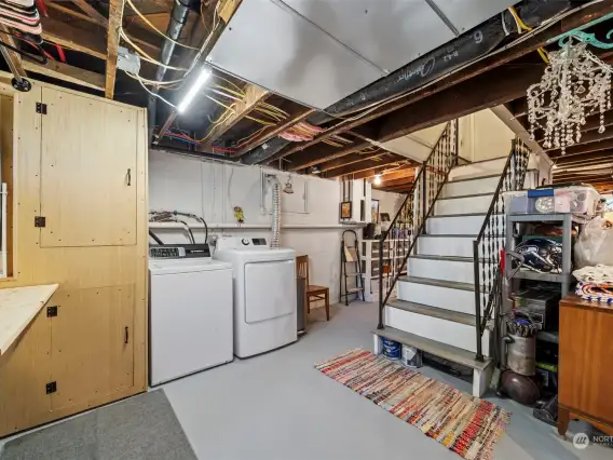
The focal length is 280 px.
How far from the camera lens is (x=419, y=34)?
1.45 m

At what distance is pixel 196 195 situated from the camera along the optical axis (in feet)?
11.8

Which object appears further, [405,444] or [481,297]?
[481,297]

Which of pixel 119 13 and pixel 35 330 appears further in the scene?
pixel 35 330

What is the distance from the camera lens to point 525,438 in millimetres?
1843

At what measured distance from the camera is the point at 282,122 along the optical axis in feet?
8.67

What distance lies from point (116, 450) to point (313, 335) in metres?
2.35

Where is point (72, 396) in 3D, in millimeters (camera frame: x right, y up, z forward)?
(-1776, -1269, 2121)

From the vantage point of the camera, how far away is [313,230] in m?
4.98

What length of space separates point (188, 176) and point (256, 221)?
112cm

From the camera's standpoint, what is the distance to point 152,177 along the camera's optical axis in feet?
10.8

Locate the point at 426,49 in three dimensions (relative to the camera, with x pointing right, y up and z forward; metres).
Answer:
(0.67, 1.01, 1.55)

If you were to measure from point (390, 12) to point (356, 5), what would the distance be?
17 cm

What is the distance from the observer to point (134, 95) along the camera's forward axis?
2780 millimetres

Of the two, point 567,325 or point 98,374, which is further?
point 98,374

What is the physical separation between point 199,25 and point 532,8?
1.73 m

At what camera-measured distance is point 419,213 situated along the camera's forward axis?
4.28m

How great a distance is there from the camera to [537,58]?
6.50 feet

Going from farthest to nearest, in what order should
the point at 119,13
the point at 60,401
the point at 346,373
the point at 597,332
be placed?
1. the point at 346,373
2. the point at 60,401
3. the point at 597,332
4. the point at 119,13

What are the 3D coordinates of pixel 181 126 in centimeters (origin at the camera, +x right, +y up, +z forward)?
(-152, 126, 339)

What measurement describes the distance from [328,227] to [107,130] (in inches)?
143

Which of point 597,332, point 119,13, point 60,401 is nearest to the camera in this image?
point 119,13

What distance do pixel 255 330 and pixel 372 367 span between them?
130cm
